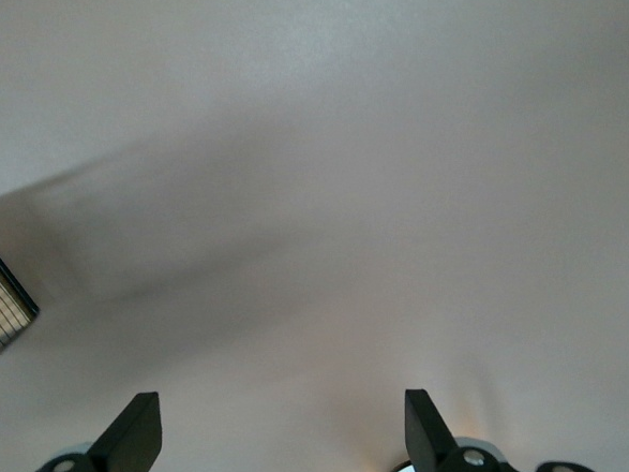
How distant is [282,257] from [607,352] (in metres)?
0.544

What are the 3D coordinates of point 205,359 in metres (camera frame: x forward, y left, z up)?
(0.606, 0.161, -0.183)

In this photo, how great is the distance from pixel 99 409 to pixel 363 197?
51.1 cm

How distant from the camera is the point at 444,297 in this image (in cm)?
60.0

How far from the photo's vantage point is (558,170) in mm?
545

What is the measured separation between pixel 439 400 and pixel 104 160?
60.5cm

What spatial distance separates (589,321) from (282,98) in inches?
22.27

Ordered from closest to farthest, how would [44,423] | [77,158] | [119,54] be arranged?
1. [119,54]
2. [77,158]
3. [44,423]

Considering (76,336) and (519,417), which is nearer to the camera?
(76,336)

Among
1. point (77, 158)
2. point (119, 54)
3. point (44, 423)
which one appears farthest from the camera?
point (44, 423)

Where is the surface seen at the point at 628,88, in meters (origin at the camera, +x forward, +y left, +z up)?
(0.514, -0.386, 0.181)

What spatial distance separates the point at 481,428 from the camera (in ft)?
2.285

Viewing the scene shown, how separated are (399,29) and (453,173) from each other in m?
0.185

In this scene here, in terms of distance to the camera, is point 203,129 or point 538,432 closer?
point 203,129

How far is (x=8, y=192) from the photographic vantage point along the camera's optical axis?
49.9 centimetres

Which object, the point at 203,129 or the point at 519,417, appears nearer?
the point at 203,129

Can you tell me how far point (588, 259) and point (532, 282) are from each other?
0.086 metres

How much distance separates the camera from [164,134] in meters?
0.491

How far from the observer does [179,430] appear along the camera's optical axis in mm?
648

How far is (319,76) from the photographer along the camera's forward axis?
482mm

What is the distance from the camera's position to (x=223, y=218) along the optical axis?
532mm

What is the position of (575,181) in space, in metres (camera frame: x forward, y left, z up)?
(0.552, -0.347, 0.072)

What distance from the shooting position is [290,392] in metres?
0.639
